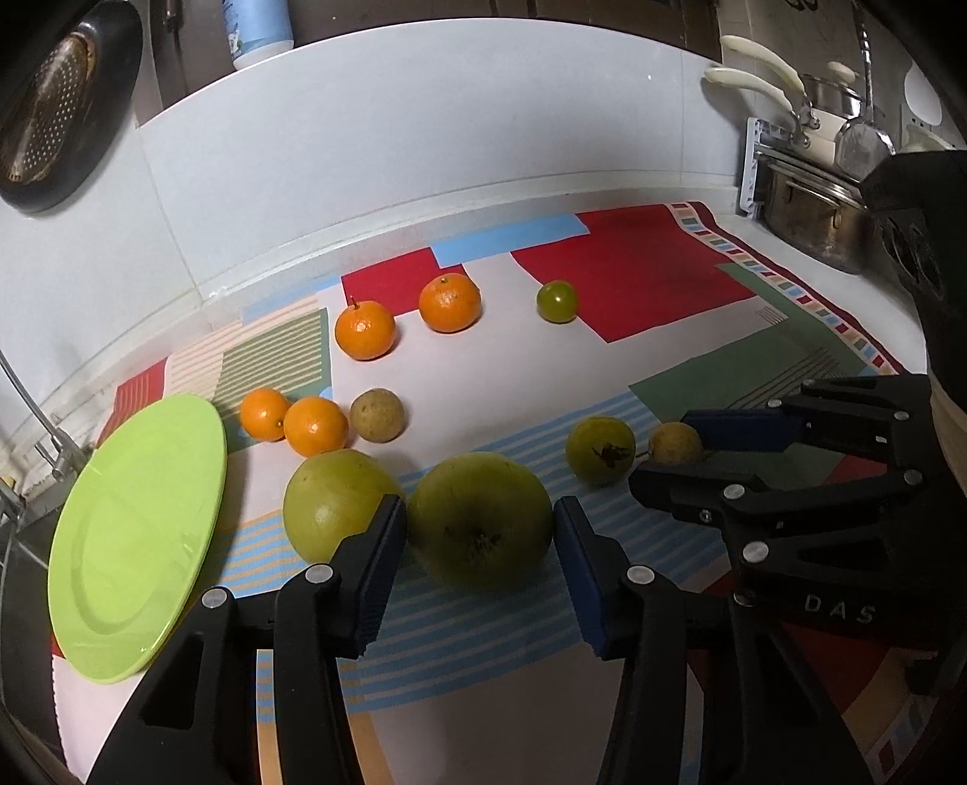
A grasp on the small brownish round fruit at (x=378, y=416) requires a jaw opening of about 0.03 meters.
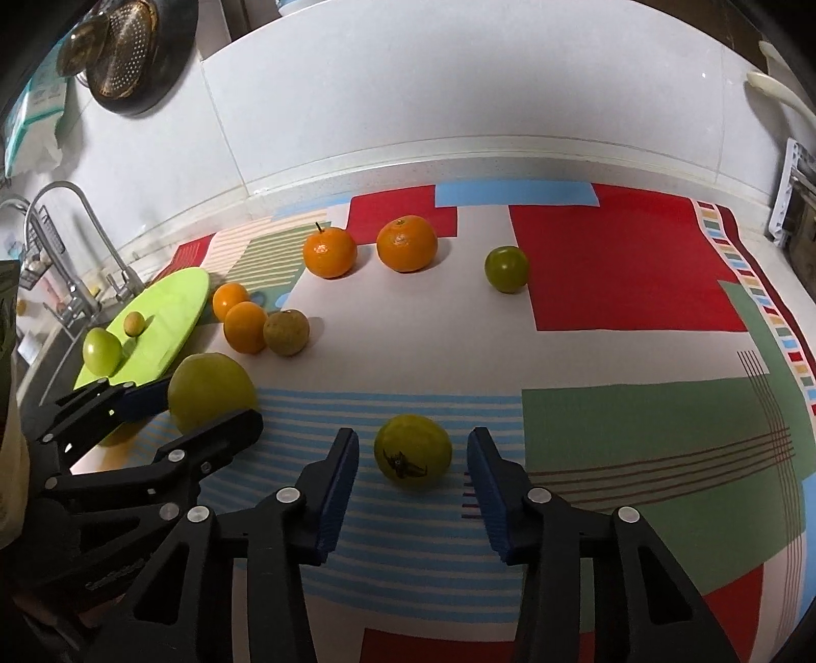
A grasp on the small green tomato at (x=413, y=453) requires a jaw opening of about 0.03 meters.
